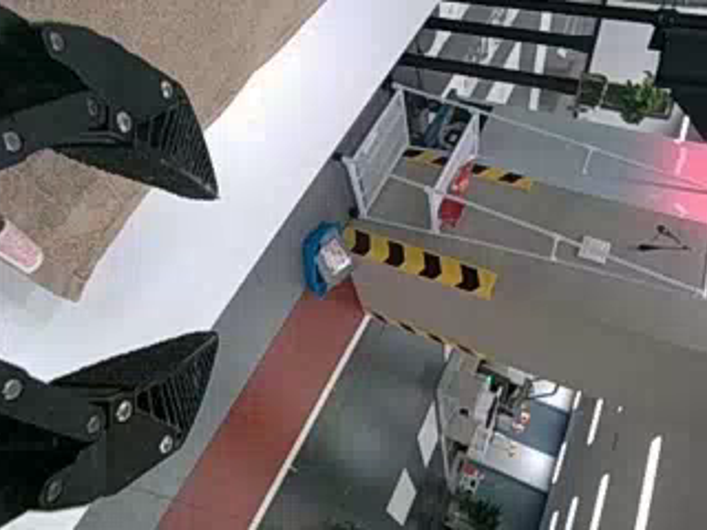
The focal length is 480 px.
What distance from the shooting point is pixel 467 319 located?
7.990 feet

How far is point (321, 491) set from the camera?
11.357ft

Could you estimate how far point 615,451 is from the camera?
7.439 meters

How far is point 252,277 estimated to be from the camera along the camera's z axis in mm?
1892

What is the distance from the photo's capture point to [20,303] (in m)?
0.285

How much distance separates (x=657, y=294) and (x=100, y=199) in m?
2.181

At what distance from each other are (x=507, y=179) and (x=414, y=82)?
747 millimetres

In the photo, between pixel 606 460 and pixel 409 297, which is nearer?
pixel 409 297

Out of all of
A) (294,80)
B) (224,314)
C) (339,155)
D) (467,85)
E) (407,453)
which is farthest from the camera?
(407,453)

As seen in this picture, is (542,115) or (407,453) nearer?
(542,115)

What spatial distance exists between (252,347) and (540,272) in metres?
1.297

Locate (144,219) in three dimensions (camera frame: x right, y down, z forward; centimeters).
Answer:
(-14.4, -3.1, 34.2)

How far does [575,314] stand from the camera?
196.6cm

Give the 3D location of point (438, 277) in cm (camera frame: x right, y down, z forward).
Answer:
(40.2, 5.7, 223.4)

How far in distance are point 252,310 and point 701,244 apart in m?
1.975

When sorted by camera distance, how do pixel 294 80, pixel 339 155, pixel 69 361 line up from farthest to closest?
pixel 339 155 > pixel 294 80 > pixel 69 361

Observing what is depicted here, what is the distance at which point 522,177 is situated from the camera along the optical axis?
2420mm

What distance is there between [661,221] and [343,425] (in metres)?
2.423

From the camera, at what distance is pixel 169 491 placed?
1851 mm

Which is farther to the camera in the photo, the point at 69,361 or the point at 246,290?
the point at 246,290

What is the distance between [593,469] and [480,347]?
777.0 cm

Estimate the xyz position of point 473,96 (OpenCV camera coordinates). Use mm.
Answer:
(974, -1364, 3796)

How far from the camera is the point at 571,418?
11280mm
